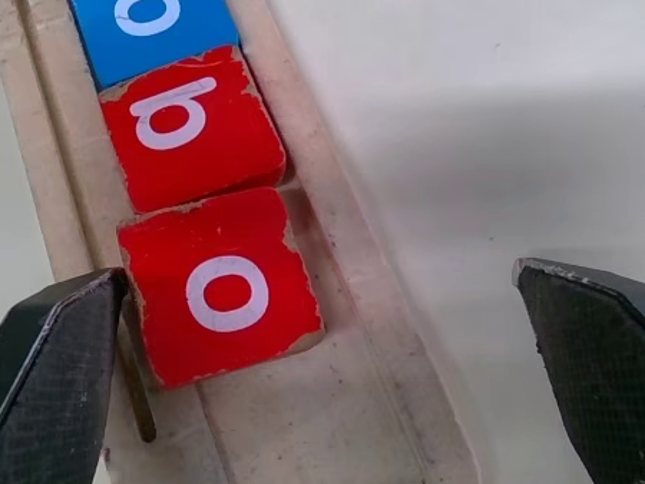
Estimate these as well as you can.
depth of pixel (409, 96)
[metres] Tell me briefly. Approximately 0.125 m.
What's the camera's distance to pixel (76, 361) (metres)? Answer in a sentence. Pixel (76, 361) sits about 0.073 m away.
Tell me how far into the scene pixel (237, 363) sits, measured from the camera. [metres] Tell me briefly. 0.093 m, roughly.
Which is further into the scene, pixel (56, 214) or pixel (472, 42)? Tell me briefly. Looks like pixel (472, 42).
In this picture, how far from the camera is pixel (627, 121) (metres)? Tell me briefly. Close to 0.127 m.
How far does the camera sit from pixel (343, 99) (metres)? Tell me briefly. Depth: 0.124 m.
